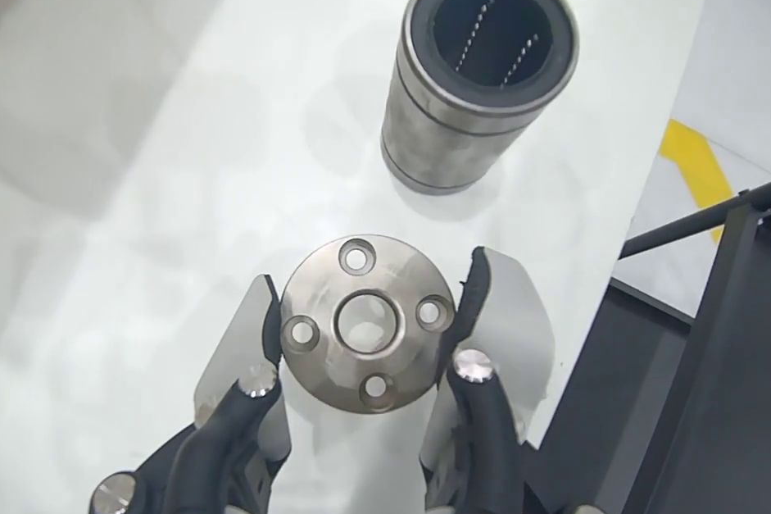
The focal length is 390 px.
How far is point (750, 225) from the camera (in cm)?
38.1
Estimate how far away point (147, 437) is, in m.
0.168
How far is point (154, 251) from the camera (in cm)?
17.5
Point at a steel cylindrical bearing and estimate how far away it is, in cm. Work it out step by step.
Pixel: (479, 110)
Endpoints: (403, 16), (525, 128)
Apparent size = √((525 - 403)² + (128 - 16)²) = 166 px
Actual size ≈ 4.8 cm
Depth = focal length × actual size / apparent size = 390 × 4.8 / 166 = 11.3 cm
